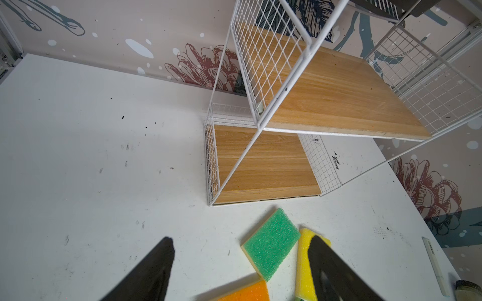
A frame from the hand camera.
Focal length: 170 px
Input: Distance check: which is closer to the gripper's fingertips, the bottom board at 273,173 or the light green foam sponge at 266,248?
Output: light green foam sponge
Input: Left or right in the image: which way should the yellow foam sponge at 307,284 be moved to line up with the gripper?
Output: left
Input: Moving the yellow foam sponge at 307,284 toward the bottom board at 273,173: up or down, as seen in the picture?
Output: up
